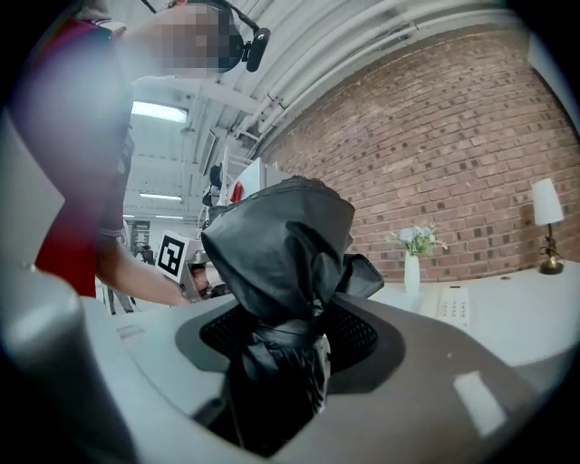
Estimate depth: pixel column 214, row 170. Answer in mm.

approx. 1076 mm

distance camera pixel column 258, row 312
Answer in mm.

approx. 78 mm

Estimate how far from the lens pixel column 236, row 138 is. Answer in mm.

approx. 1683 mm

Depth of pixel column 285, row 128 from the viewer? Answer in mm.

approx. 1561 mm

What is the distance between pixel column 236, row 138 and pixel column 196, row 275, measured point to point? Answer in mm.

approx. 2112 mm

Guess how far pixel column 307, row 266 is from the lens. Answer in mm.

approx. 80 mm

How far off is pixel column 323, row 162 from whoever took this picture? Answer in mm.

approx. 1100 mm

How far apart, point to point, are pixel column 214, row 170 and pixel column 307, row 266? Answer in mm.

approx. 1315 mm

